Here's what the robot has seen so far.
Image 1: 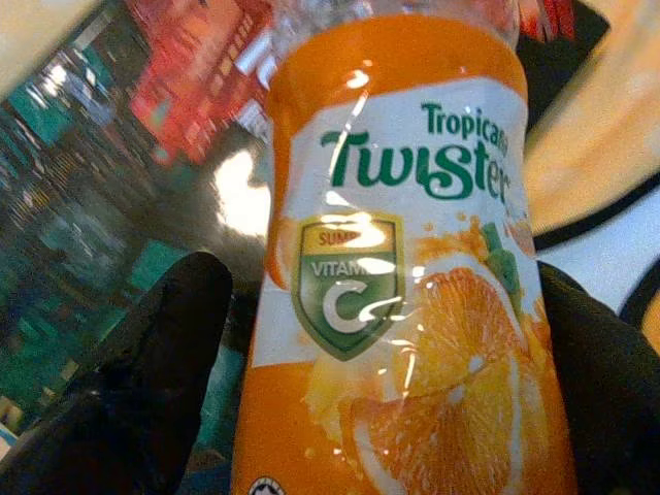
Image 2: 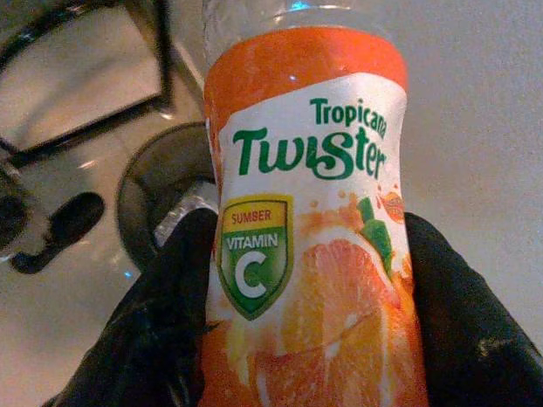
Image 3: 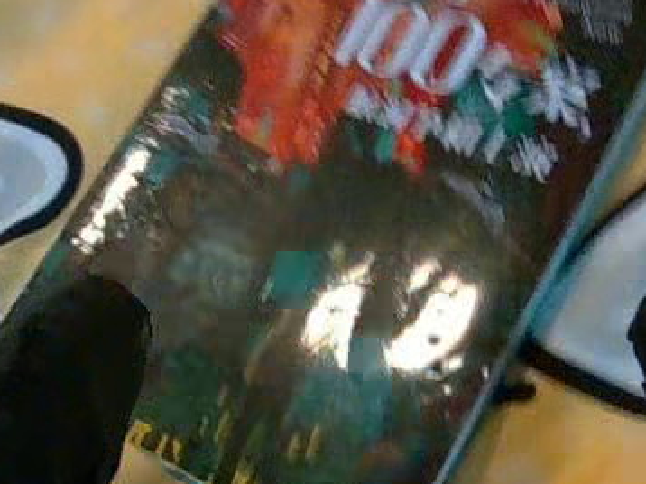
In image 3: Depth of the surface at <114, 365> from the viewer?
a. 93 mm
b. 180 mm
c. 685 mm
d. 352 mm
a. 93 mm
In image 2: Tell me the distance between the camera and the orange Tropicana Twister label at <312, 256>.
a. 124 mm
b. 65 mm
b. 65 mm
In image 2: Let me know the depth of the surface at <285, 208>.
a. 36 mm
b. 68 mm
b. 68 mm
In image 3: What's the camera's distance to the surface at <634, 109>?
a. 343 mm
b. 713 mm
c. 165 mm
c. 165 mm
